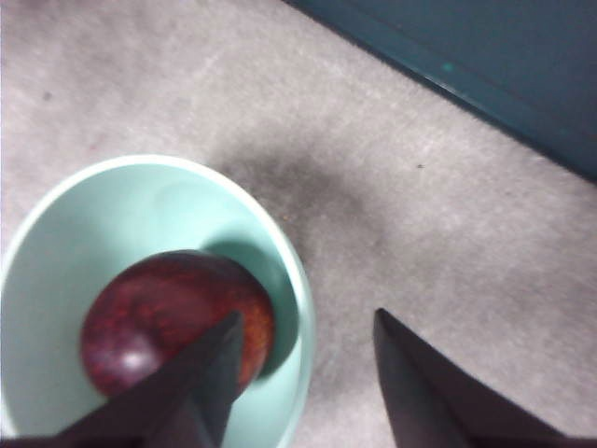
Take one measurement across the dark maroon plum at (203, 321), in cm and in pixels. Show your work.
True size ≈ 6.5 cm
Opposite edges: (83, 324), (273, 320)
Size in pixels = √((273 − 83)² + (324 − 320)²) = 190 px
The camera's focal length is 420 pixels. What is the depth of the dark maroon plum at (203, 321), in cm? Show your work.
Distance = focal length × true size / size in pixels = 420 × 6.5 / 190 = 14.4 cm
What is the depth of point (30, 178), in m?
0.225
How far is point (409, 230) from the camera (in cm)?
17.0
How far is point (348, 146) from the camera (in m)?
0.179
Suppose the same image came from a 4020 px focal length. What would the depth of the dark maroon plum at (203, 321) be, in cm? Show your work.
Distance = focal length × true size / size in pixels = 4020 × 6.5 / 190 = 137.5 cm
